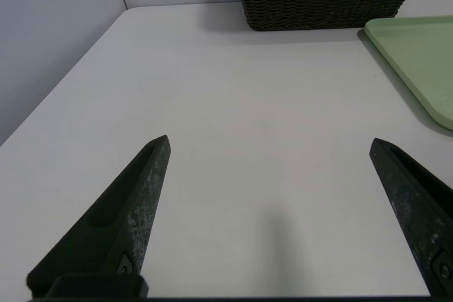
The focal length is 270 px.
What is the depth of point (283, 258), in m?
0.174
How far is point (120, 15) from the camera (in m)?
0.536
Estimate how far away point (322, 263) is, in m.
0.171
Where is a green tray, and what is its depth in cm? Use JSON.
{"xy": [450, 54], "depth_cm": 35.3}
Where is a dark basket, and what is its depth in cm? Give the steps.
Position in the image: (272, 14)
Opposite edges: (245, 14), (395, 14)
Size in pixels = 395 - 245 = 150 px
Actual size ~ 23.3 cm
Depth = focal length * actual size / size in pixels = 270 * 23.3 / 150 = 41.9 cm
